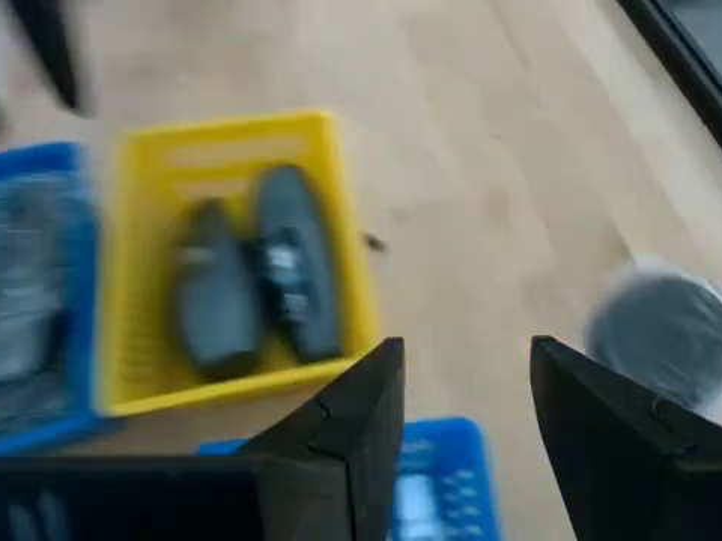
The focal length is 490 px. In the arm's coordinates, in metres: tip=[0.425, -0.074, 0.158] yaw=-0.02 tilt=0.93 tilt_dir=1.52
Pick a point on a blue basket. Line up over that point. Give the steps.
Blue basket: pixel (444, 448)
Spot straight below the gripper: (429, 469)
Error right in the image ≈ 0.006 m
Error up in the image ≈ 0.006 m
Image right, in the arm's axes = (cos(yaw), sin(yaw)) = (cos(-0.02), sin(-0.02)) = (1.000, -0.020)
Image up, in the arm's axes = (-sin(yaw), cos(yaw)) = (0.020, 1.000)
Move = error right × image right + error up × image up = 0.006 × (1.000, -0.020) + 0.006 × (0.020, 1.000) = (0.006, 0.006) m
New position = tip + move = (0.425, -0.074) + (0.006, 0.006) = (0.431, -0.068) m
Length of the move = √(0.006² + 0.006²) = 0.008 m
Already lined up (within 0.02 m)? 0.008 < 0.02, so yes
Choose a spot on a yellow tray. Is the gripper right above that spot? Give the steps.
Yellow tray: pixel (194, 163)
Spot straight below the gripper: (429, 469)
Error right in the image ≈ -0.133 m
Error up in the image ≈ 0.157 m
Image right, in the arm's axes = (cos(yaw), sin(yaw)) = (cos(-0.02), sin(-0.02)) = (1.000, -0.020)
Image up, in the arm's axes = (-sin(yaw), cos(yaw)) = (0.020, 1.000)
Move = error right × image right + error up × image up = -0.133 × (1.000, -0.020) + 0.157 × (0.020, 1.000) = (-0.130, 0.160) m
New position = tip + move = (0.425, -0.074) + (-0.130, 0.160) = (0.295, 0.086) m
Length of the move = √((-0.130)² + 0.160²) = 0.206 m
Lined up (within 0.02 m)? 0.206 ≥ 0.02, so no
